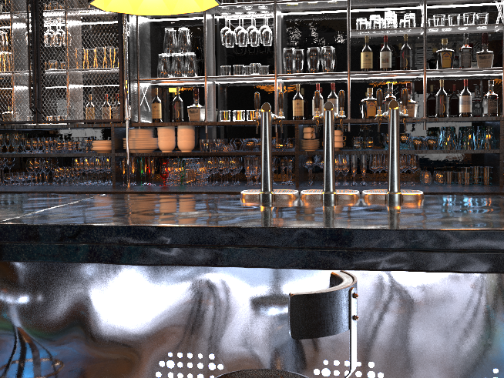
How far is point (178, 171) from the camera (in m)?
5.58
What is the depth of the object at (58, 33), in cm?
594.7
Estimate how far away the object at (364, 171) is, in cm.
531.2
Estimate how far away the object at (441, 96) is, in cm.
527.6
